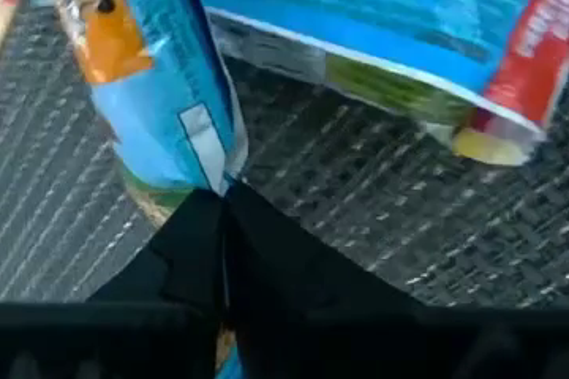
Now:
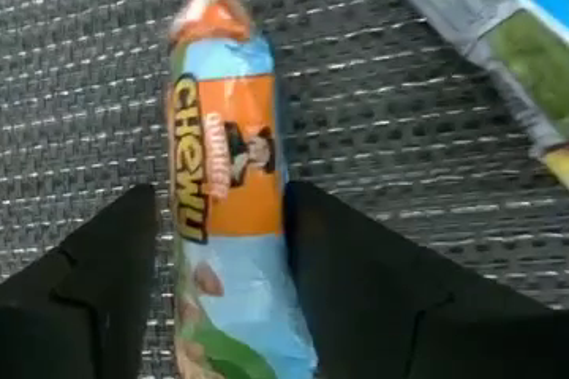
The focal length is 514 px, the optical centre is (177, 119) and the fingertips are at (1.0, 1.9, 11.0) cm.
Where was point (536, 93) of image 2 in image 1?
[394, 102]
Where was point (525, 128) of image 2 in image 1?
[417, 124]
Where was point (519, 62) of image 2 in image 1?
[363, 87]
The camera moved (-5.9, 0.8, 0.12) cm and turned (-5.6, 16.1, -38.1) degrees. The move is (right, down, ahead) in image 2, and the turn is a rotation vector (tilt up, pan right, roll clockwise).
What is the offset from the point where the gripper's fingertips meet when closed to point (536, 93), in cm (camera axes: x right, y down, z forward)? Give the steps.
Same point in image 1: (394, 102)
Lens distortion: small
With the camera's turn undone = (394, 102) rotated by (5.6, -16.1, 38.1) degrees = (230, 141)
Disparity in x = 230 − 536 = -306 px
Pixels from centre = 230 − 177 = 53 px
Depth = (focal length × move right − pixels from centre × move ahead) ÷ disparity = (514 × (-5.9) − 53 × 0.12) ÷ (-306) = (-3032.6 − 6.36) ÷ (-306) = -3038.96 ÷ (-306) = 9.9 cm
Right of the camera = (x − centre x) × depth ÷ focal length = (536 − 177) × 9.9 ÷ 514 = 6.9 cm
Down from the camera = (y − centre y) × depth ÷ focal length = (93 − 119) × 9.9 ÷ 514 = -0.5 cm
From the fingertips = (right, down, depth) − fingertips = (6.9, -0.5, 9.9) − (1.0, 1.9, 11.0) = (5.9, -2.4, -1.1) cm
If I closed now, would that point be between the fingertips? no
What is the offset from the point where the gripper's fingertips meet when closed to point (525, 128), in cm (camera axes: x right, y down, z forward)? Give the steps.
Same point in image 1: (417, 124)
Lens distortion: small
With the camera's turn undone = (417, 124) rotated by (5.6, -16.1, 38.1) degrees = (233, 169)
Disparity in x = 233 − 525 = -292 px
Pixels from centre = 233 − 177 = 56 px
Depth = (focal length × move right − pixels from centre × move ahead) ÷ disparity = (514 × (-5.9) − 56 × 0.12) ÷ (-292) = (-3032.6 − 6.72) ÷ (-292) = -3039.32 ÷ (-292) = 10.4 cm
Right of the camera = (x − centre x) × depth ÷ focal length = (525 − 177) × 10.4 ÷ 514 = 7.0 cm
Down from the camera = (y − centre y) × depth ÷ focal length = (128 − 119) × 10.4 ÷ 514 = 0.2 cm
From the fingertips = (right, down, depth) − fingertips = (7.0, 0.2, 10.4) − (1.0, 1.9, 11.0) = (6.0, -1.7, -0.6) cm
If I closed now, would that point be between the fingertips? no
